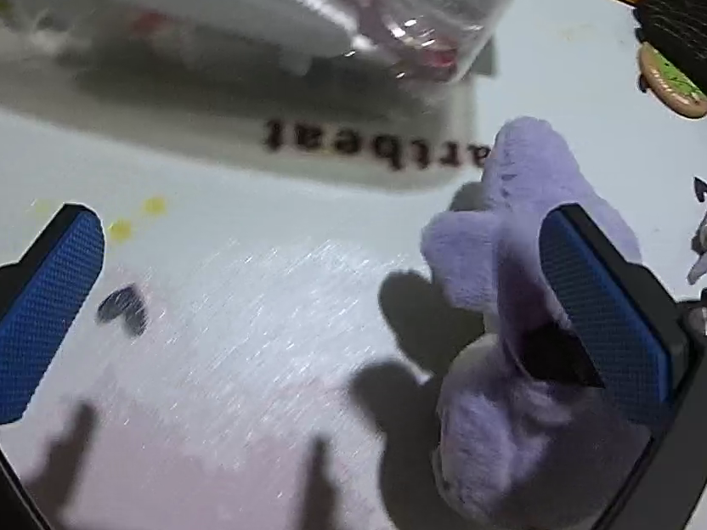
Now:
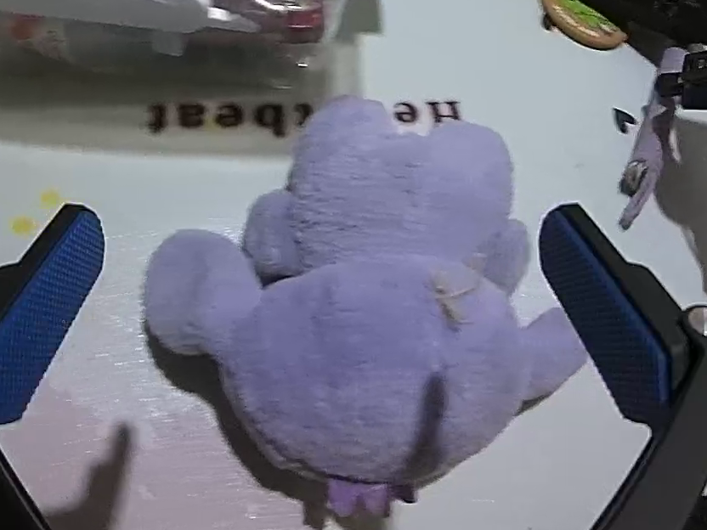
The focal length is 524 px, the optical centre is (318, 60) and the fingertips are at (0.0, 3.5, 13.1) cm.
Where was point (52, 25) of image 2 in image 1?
[180, 27]
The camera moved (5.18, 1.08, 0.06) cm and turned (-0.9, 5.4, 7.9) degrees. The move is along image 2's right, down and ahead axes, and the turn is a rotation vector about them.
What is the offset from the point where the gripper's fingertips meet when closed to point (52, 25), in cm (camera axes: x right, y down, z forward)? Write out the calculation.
In image 1: (180, 27)
Lens distortion: too large to triangulate
Depth by eye: about 30.1 cm
Right of the camera: about -16.9 cm
Down from the camera: about -2.2 cm
From the fingertips = (right, down, depth) - fingertips = (-16.9, -2.2, 30.1) - (0.0, 3.5, 13.1) = (-16.9, -5.7, 17.0) cm
Is that point where the fingertips would close? no
